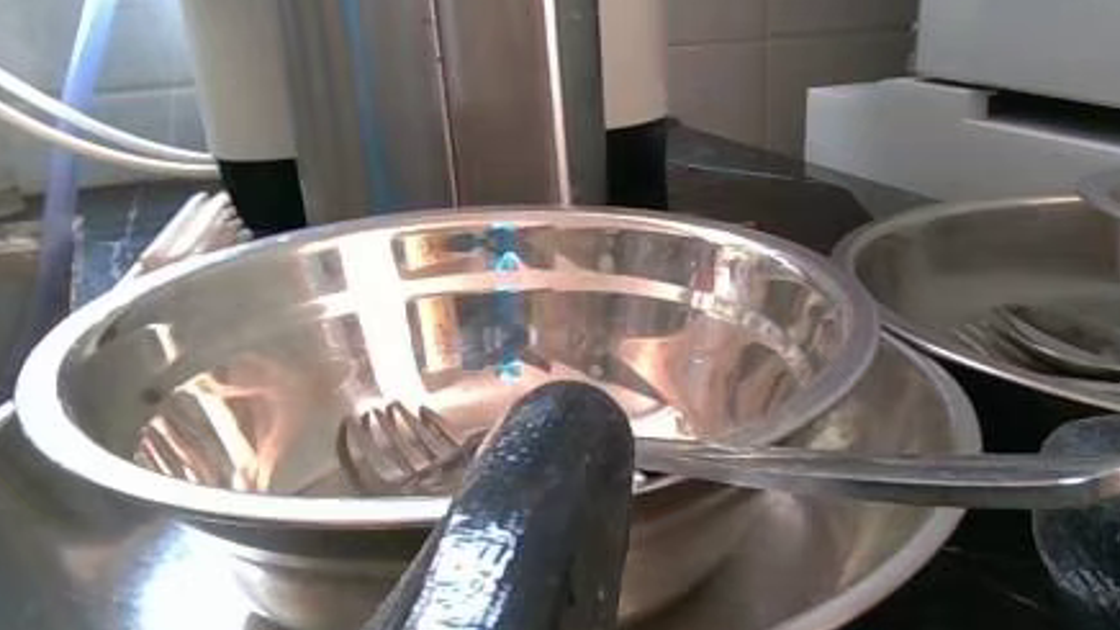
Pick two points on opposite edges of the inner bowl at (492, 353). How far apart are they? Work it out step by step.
Actual size: about 14.3 cm
Endpoints: (33, 440), (856, 285)
Size in the image = sqrt((856 - 33)^2 + (440 - 285)^2) = 837 px
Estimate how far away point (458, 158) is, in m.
0.359
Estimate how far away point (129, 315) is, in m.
0.191
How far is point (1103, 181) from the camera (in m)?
0.299
